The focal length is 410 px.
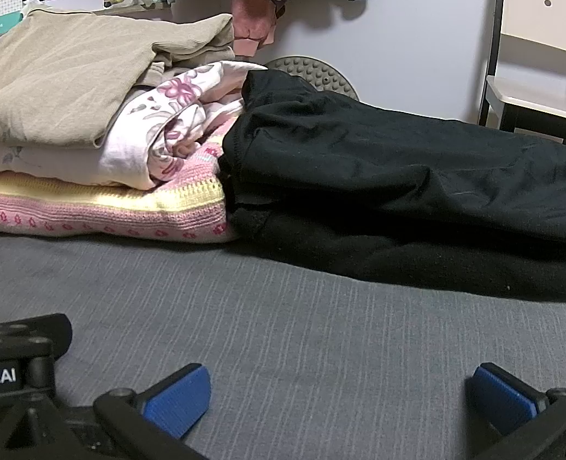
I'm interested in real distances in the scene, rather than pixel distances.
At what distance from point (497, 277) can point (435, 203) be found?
47 mm

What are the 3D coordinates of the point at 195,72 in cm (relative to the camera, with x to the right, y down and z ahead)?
(-5.2, -9.0, 21.9)

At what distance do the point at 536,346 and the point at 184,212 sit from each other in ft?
0.570

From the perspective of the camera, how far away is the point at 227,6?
1161 millimetres

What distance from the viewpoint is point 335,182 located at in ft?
0.572

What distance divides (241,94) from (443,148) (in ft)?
0.415

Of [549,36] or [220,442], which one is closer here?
[220,442]

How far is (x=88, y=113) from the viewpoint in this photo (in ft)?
0.597

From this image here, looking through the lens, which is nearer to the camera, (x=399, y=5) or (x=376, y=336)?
(x=376, y=336)

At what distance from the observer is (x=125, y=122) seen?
0.188 meters

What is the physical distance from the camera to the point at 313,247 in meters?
0.189

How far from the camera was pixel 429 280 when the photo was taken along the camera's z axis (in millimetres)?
178

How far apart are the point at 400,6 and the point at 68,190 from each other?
1.367 metres

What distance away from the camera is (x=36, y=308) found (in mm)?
180

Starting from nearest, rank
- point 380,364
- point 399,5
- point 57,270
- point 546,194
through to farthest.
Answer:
point 380,364, point 546,194, point 57,270, point 399,5

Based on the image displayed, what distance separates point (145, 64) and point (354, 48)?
132.9 cm

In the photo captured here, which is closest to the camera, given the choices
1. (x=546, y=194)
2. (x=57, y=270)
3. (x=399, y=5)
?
(x=546, y=194)

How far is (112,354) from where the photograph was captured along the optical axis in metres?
0.155

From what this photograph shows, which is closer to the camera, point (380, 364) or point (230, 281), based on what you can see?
point (380, 364)

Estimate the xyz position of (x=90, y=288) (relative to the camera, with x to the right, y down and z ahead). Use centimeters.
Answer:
(-9.9, 2.7, 19.1)

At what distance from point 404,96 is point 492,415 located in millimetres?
1443

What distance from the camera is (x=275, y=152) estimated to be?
0.588ft

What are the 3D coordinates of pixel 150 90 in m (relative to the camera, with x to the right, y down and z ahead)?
(-0.071, -0.073, 0.199)
